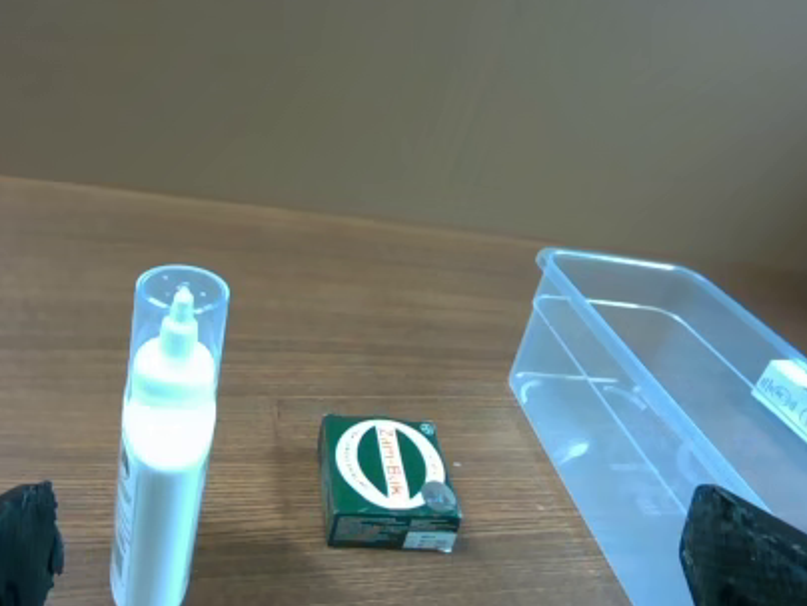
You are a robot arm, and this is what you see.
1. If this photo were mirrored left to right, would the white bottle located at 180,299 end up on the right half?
yes
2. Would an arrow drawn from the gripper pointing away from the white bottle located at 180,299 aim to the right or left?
right
